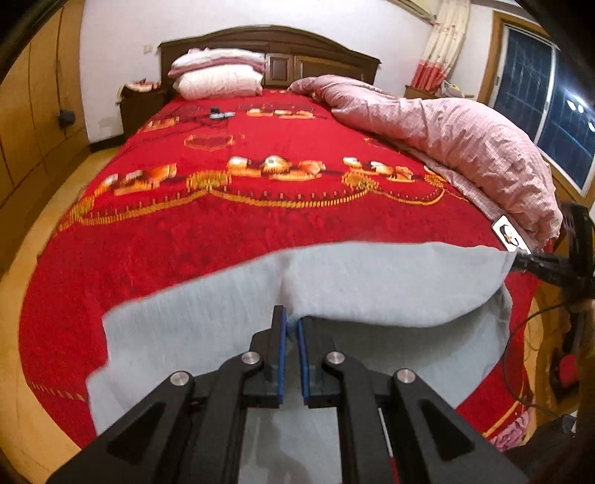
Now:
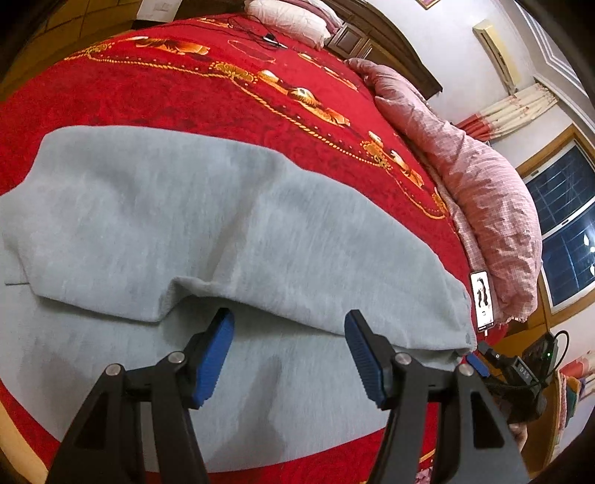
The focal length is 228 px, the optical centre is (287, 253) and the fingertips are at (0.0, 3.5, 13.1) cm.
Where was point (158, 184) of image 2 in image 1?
[211, 317]
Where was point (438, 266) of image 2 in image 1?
[450, 253]
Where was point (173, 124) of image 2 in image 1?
[194, 268]
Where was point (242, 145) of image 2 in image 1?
[254, 262]
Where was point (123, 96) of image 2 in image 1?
[141, 260]
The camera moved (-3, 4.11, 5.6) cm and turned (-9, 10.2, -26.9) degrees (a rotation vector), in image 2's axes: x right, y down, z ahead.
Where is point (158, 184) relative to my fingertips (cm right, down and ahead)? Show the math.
Same point in image 1: (211, 317)
Lens distortion: too large to triangulate
Depth ≈ 12.8 cm
Right of the camera ≈ -8.5 cm
Down from the camera ≈ -4.6 cm
Offset = (right, down, depth) − fingertips = (-8.5, -4.6, 12.8) − (0.0, 3.5, 13.1) = (-8.5, -8.1, -0.3) cm
Between the fingers? no
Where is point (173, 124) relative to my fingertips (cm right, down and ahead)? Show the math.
Same point in image 1: (194, 268)
Lens distortion: too large to triangulate
Depth ≈ 16.6 cm
Right of the camera ≈ -10.5 cm
Down from the camera ≈ -11.9 cm
Offset = (right, down, depth) − fingertips = (-10.5, -11.9, 16.6) − (0.0, 3.5, 13.1) = (-10.5, -15.4, 3.5) cm
Between the fingers? no
